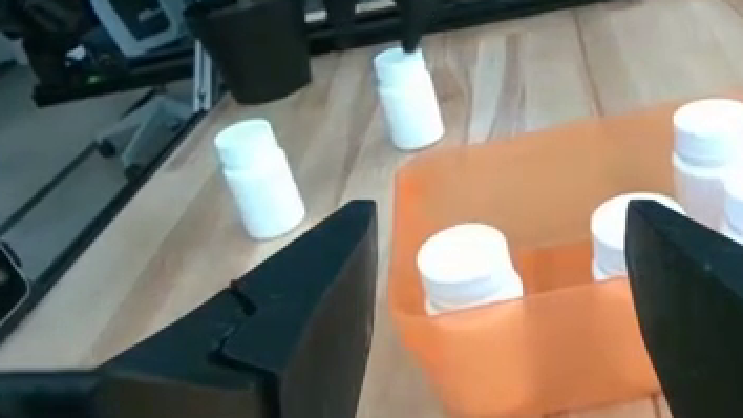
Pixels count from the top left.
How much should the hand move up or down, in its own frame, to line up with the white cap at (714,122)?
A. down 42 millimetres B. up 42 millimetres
A.
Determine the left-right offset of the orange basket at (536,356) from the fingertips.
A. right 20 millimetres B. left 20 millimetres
A.
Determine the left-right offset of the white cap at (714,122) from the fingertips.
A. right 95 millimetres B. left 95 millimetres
A.
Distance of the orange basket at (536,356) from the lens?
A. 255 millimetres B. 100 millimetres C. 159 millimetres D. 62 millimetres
A.
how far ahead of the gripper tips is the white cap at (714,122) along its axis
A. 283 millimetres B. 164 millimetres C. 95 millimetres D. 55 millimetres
B.
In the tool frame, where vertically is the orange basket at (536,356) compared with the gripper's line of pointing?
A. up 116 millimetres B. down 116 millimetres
B.
